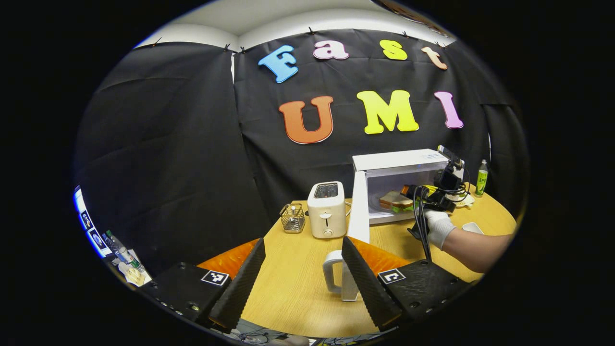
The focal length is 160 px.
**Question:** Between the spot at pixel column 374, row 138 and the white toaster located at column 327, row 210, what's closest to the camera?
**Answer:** The white toaster located at column 327, row 210.

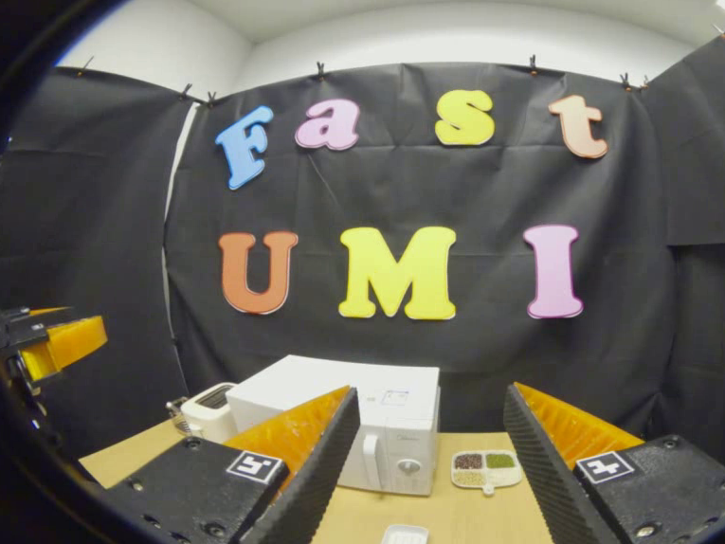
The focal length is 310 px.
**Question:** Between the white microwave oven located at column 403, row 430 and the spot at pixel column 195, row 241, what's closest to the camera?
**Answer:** The white microwave oven located at column 403, row 430.

